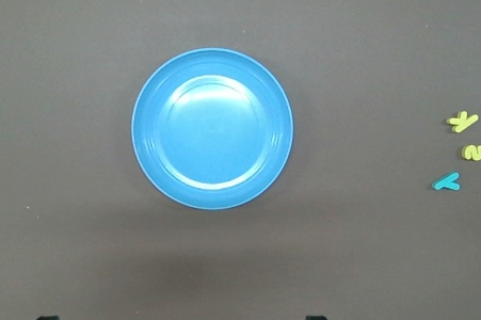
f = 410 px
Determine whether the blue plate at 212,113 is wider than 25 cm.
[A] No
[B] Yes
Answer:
A
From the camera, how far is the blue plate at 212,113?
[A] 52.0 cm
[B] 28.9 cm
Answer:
A
